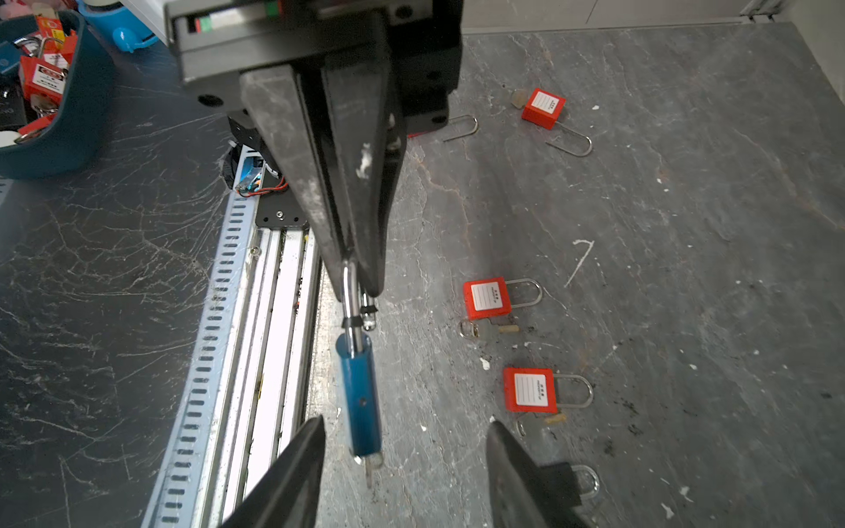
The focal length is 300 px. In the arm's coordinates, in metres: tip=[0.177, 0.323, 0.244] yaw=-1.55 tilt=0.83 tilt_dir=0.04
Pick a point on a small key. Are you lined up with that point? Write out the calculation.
Small key: at (482, 331)
Spot straight below the gripper: (405, 397)
Error right in the image ≈ 0.086 m
Error up in the image ≈ 0.064 m
Image right, in the arm's axes = (cos(yaw), sin(yaw)) = (cos(-1.55), sin(-1.55)) = (0.021, -1.000)
Image up, in the arm's axes = (-sin(yaw), cos(yaw)) = (1.000, 0.021)
Move = error right × image right + error up × image up = 0.086 × (0.021, -1.000) + 0.064 × (1.000, 0.021) = (0.066, -0.085) m
Goal = tip + move = (0.177, 0.323) + (0.066, -0.085) = (0.243, 0.238) m
Distance to move = √(0.066² + (-0.085)²) = 0.108 m
Lined up (within 0.02 m)? 0.108 ≥ 0.02, so no
